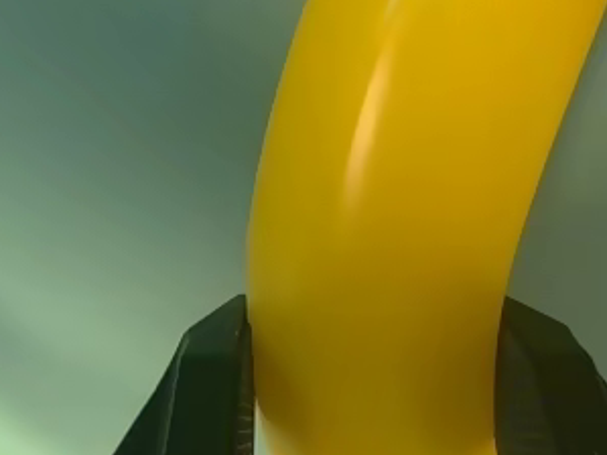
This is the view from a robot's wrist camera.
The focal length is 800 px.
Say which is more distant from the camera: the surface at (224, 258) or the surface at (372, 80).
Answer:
the surface at (224, 258)
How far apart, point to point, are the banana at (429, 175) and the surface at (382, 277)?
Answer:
~0.015 meters
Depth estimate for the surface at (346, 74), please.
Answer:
~0.103 meters
